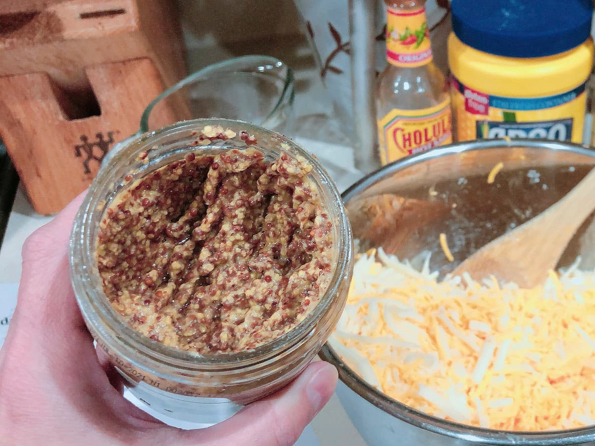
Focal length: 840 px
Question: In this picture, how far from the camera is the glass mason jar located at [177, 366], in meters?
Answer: 0.246 m

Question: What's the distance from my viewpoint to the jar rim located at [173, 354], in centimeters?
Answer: 24.2 cm

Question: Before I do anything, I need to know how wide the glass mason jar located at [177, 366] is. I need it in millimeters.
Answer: 84 mm

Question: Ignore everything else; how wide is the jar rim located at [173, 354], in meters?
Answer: 0.074 m

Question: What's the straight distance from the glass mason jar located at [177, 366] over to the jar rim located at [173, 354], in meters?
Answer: 0.005 m

